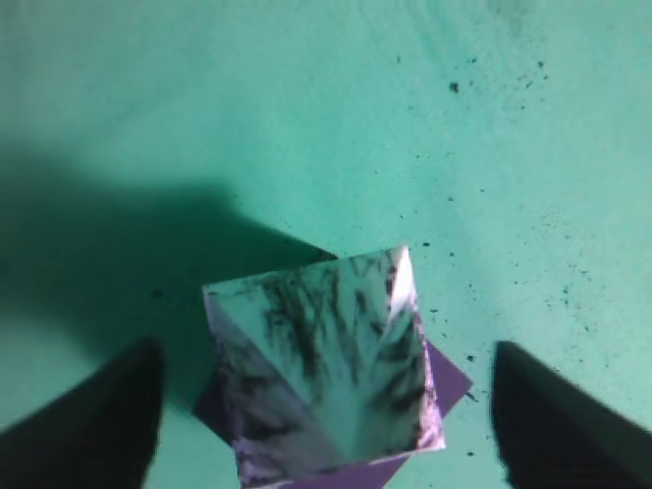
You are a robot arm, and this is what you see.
Input: Find the depth of the point at (459, 90). Answer in centimeters.
Output: 22.3 cm
Input: Depth of the point at (179, 42) minus depth of the point at (297, 471)? Answer in centimeters.
Output: 10.2 cm
Input: What's the z-distance of the point at (514, 107) from the camera? Answer in centimeters.
Output: 22.8 cm
Input: Is the distance from the camera to the point at (558, 142) greater than the distance to the point at (47, 363)? Reply YES or NO.
Output: YES
